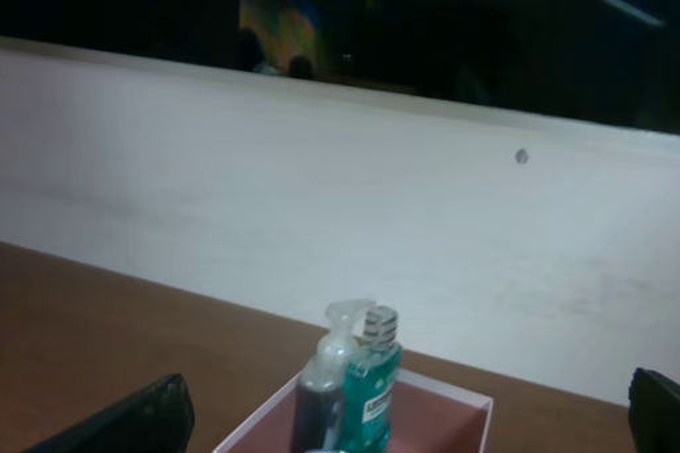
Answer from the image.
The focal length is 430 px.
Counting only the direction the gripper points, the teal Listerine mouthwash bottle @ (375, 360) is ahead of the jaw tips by 25.0 cm.
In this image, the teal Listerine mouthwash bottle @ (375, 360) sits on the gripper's left.
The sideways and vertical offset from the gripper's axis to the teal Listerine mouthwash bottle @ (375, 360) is 2.5 cm to the left and 20.2 cm down.
